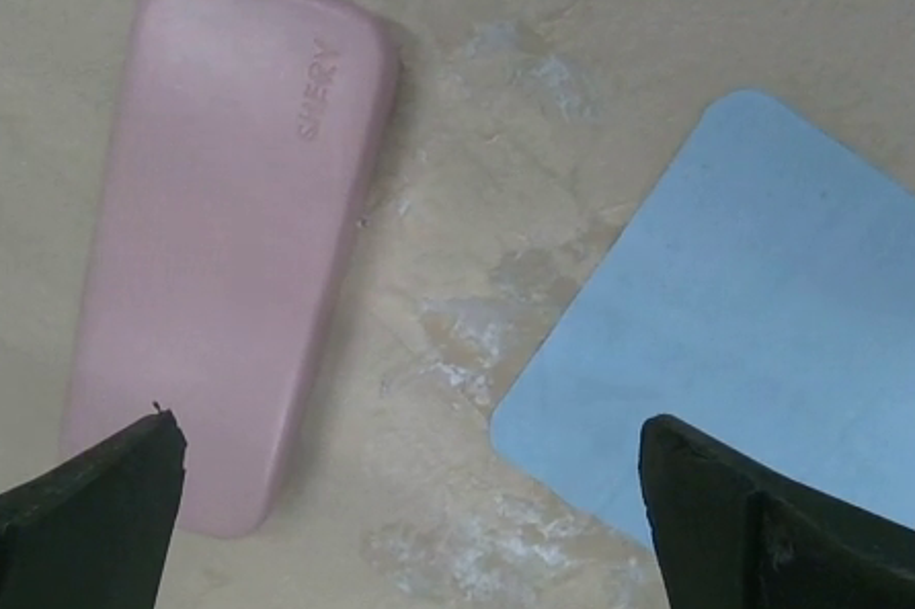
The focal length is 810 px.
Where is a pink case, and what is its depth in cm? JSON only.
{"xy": [261, 80], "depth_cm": 21.1}
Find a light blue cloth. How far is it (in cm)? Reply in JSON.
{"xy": [786, 302], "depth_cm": 24.6}
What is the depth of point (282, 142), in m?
0.215
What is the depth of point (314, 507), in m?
0.278
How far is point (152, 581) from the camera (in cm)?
13.5
